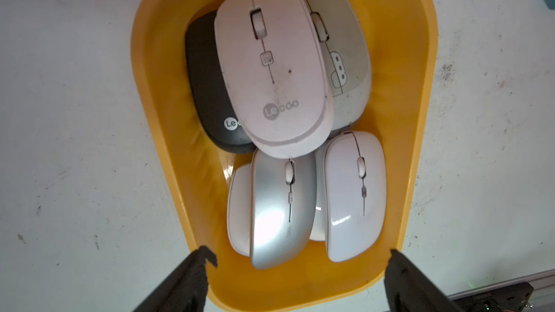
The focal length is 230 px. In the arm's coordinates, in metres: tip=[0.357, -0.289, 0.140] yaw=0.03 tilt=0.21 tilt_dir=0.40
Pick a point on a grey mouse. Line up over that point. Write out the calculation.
Grey mouse: pixel (284, 178)
Where the gripper would land: (272, 162)
Gap right in the image: about 0.008 m
Gap up in the image: about -0.012 m
Image right, in the arm's axes = (cos(yaw), sin(yaw)) = (cos(0.03), sin(0.03)) = (1.000, 0.030)
Image up, in the arm's axes = (-sin(yaw), cos(yaw)) = (-0.030, 1.000)
Move = gap right * image right + gap up * image up = 0.008 * (1.000, 0.030) + (-0.012) * (-0.030, 1.000) = (0.008, -0.012) m
Target = tip + move = (0.357, -0.289) + (0.008, -0.012) = (0.365, -0.301) m
Length of the move = sqrt(0.008^2 + (-0.012)^2) = 0.014 m
Already lined up (within 0.02 m)? 0.014 < 0.02, so yes
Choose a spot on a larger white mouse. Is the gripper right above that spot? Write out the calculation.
Larger white mouse: pixel (270, 56)
Where the gripper would land: (272, 162)
Gap right in the image: about 0.000 m
Gap up in the image: about 0.071 m
Image right, in the arm's axes = (cos(yaw), sin(yaw)) = (cos(0.03), sin(0.03)) = (1.000, 0.030)
Image up, in the arm's axes = (-sin(yaw), cos(yaw)) = (-0.030, 1.000)
Move = gap right * image right + gap up * image up = 0.000 * (1.000, 0.030) + 0.071 * (-0.030, 1.000) = (-0.002, 0.071) m
Target = tip + move = (0.357, -0.289) + (-0.002, 0.071) = (0.355, -0.218) m
Length of the move = sqrt((-0.002)^2 + 0.071^2) = 0.071 m
Lined up (within 0.02 m)? 0.071 >= 0.02, so no
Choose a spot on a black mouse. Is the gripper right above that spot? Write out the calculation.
Black mouse: pixel (223, 130)
Where the gripper would land: (272, 162)
Gap right in the image: about -0.032 m
Gap up in the image: about 0.021 m
Image right, in the arm's axes = (cos(yaw), sin(yaw)) = (cos(0.03), sin(0.03)) = (1.000, 0.030)
Image up, in the arm's axes = (-sin(yaw), cos(yaw)) = (-0.030, 1.000)
Move = gap right * image right + gap up * image up = -0.032 * (1.000, 0.030) + 0.021 * (-0.030, 1.000) = (-0.033, 0.020) m
Target = tip + move = (0.357, -0.289) + (-0.033, 0.020) = (0.324, -0.269) m
Length of the move = sqrt((-0.033)^2 + 0.020^2) = 0.039 m
Lined up (within 0.02 m)? 0.039 >= 0.02, so no
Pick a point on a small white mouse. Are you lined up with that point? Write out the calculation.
Small white mouse: pixel (355, 175)
Where the gripper would land: (272, 162)
Gap right in the image: about 0.063 m
Gap up in the image: about -0.014 m
Image right, in the arm's axes = (cos(yaw), sin(yaw)) = (cos(0.03), sin(0.03)) = (1.000, 0.030)
Image up, in the arm's axes = (-sin(yaw), cos(yaw)) = (-0.030, 1.000)
Move = gap right * image right + gap up * image up = 0.063 * (1.000, 0.030) + (-0.014) * (-0.030, 1.000) = (0.063, -0.012) m
Target = tip + move = (0.357, -0.289) + (0.063, -0.012) = (0.420, -0.301) m
Length of the move = sqrt(0.063^2 + (-0.012)^2) = 0.064 m
Lined up (within 0.02 m)? 0.064 >= 0.02, so no
